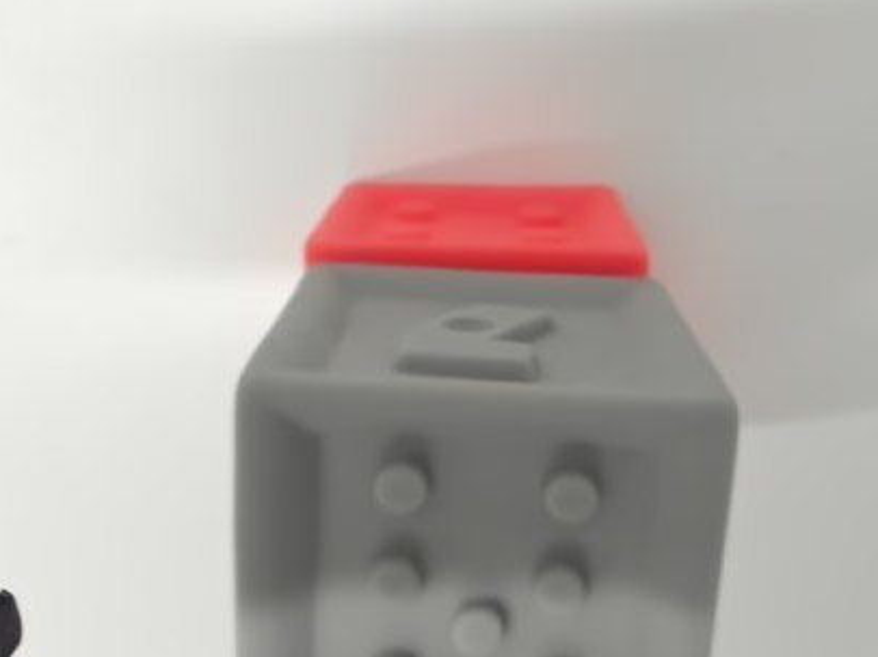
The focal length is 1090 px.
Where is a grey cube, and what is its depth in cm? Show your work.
Pixel: (485, 459)
Edges: (237, 521), (721, 549)
Apparent span = sqrt((721 - 237)^2 + (549 - 521)^2) = 485 px
Physical span: about 5.6 cm
Distance from the camera = focal length * physical span / apparent span = 1090 * 5.6 / 485 = 12.6 cm
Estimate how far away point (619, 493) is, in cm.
12.8
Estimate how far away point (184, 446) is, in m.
0.237
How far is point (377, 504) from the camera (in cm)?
12.9
